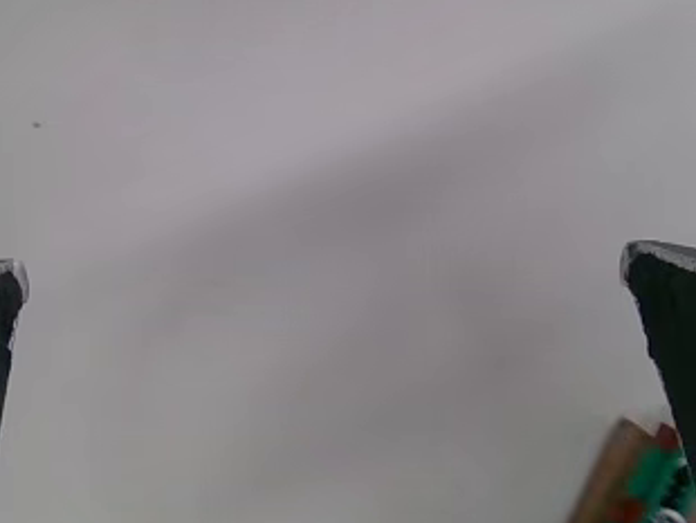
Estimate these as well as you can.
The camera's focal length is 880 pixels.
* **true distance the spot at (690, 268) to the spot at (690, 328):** 0.006 m
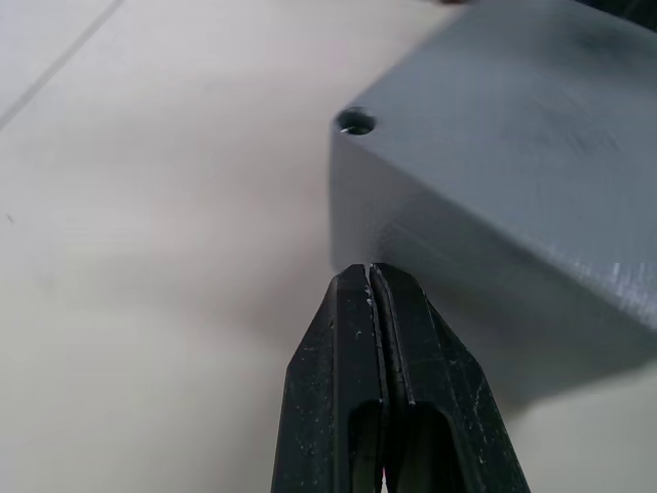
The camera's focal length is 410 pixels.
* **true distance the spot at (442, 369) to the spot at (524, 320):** 0.024 m
